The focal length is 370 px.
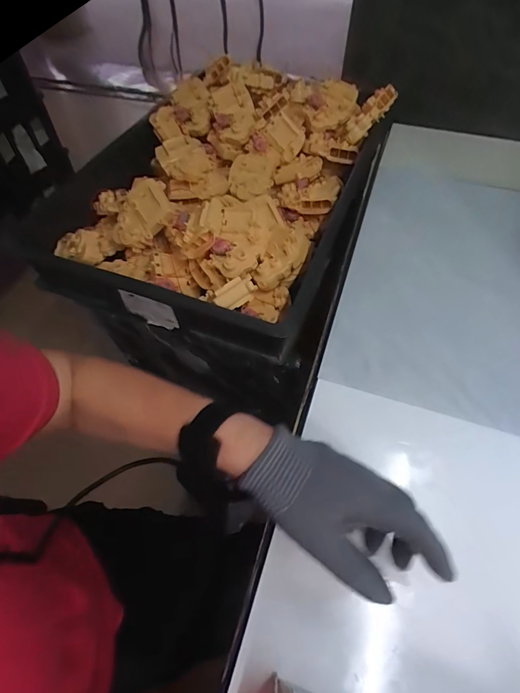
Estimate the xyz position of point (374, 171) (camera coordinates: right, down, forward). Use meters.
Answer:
(0.182, -0.277, 0.580)

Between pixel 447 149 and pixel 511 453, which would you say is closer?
pixel 511 453

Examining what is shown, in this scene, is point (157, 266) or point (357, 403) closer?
point (357, 403)

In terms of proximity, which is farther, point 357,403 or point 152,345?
point 152,345

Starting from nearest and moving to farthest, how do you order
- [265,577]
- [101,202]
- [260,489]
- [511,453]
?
[260,489] → [265,577] → [511,453] → [101,202]

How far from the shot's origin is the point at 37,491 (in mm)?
513

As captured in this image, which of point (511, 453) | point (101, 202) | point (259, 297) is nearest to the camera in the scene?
point (511, 453)

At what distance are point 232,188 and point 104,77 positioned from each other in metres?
1.836

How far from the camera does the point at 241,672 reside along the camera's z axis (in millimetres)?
263

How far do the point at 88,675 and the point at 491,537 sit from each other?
0.352 m

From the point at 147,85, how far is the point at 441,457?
83.34 inches

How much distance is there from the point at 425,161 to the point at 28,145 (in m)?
1.455

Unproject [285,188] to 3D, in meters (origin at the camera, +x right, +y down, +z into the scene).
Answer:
(0.040, -0.248, 0.576)

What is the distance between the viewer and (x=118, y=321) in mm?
532

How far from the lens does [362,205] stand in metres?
0.531

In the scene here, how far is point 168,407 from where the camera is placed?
28.4 cm

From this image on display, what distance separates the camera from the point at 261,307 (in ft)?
1.579

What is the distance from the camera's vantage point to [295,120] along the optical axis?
2.089 ft

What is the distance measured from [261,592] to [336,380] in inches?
7.86

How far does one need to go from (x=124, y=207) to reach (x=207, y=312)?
0.778 feet

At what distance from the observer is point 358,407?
0.368 metres

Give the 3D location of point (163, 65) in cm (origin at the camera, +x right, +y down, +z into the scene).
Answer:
(-51.1, -148.6, 193.9)

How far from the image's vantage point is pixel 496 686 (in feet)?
0.829
